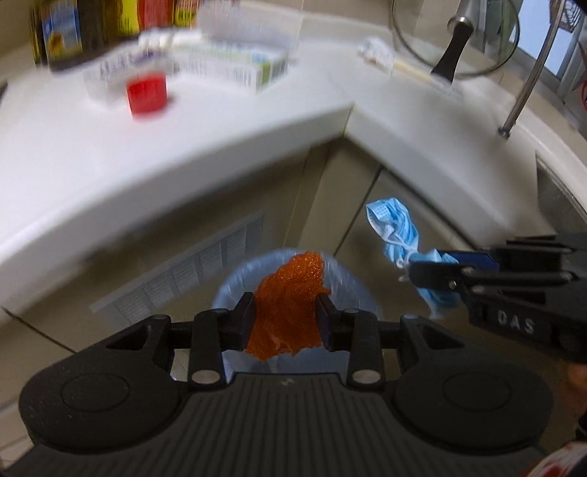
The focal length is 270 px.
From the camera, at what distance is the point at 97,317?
22.3cm

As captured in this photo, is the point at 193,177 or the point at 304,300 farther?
the point at 193,177

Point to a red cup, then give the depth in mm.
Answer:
(146,91), 170 mm

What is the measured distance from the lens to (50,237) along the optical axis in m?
0.114

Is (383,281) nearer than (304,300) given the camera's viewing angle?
No

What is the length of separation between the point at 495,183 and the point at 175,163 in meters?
0.294

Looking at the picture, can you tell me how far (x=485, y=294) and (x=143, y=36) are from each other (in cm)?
44.3

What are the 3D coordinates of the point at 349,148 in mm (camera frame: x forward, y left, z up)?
(303, -75, 101)

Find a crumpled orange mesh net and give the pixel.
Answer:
[289, 293]

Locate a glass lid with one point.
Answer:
[455,40]

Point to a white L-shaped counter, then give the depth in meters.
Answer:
(219, 121), 0.189 meters

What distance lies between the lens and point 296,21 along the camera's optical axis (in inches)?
13.69

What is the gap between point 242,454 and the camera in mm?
37

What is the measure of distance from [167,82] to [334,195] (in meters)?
0.249

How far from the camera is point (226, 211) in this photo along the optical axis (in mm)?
268

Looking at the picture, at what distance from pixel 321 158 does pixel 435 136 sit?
140 mm

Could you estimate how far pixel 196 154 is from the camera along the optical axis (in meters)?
0.163

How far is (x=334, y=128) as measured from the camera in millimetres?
251

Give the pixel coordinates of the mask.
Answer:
[397,230]

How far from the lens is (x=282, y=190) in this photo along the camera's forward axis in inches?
12.41

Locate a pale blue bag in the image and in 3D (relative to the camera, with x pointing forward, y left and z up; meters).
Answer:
(345, 282), at (0.401, -0.089, -0.072)

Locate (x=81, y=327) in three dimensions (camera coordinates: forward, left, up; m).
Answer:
(0.211, 0.209, -0.095)
